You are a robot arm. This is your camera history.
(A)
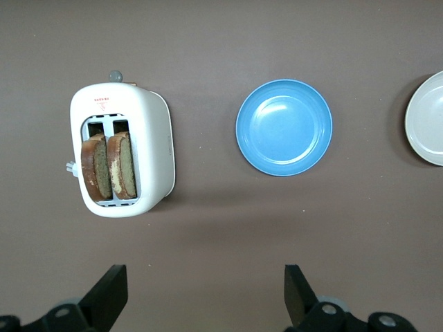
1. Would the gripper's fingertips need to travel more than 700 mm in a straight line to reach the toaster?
No
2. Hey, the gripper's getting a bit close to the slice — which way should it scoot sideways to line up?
left
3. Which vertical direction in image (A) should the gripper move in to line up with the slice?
up
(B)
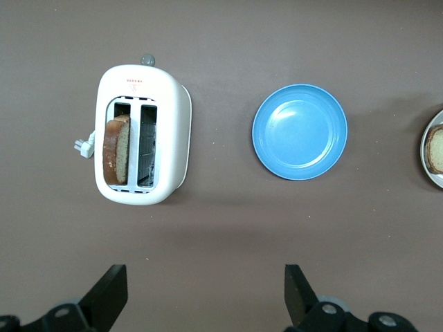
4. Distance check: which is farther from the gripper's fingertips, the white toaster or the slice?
white toaster
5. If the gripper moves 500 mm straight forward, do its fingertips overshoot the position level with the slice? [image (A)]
Yes
